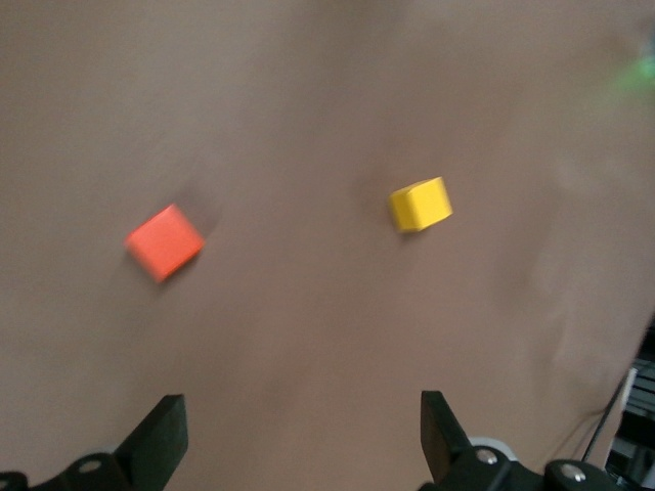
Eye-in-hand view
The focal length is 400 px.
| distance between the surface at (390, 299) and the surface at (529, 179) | 30.0cm |
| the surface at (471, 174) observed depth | 56.2cm |
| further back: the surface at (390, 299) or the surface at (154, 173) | The surface at (390, 299) |
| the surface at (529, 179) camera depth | 60.6cm |
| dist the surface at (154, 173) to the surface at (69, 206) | 8.4cm |
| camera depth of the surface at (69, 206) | 37.8cm |
